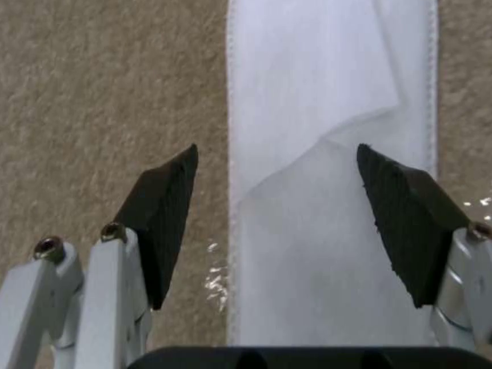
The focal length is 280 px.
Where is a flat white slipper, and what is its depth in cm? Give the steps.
Pixel: (328, 103)
Edge pixels: (229, 153), (437, 153)
Apparent size = 437 - 229 = 208 px
True size ~ 10.5 cm
Distance from the camera = focal length * true size / apparent size = 280 * 10.5 / 208 = 14.1 cm
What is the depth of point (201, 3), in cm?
18.7
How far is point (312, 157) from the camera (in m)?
0.14
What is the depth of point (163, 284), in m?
0.09
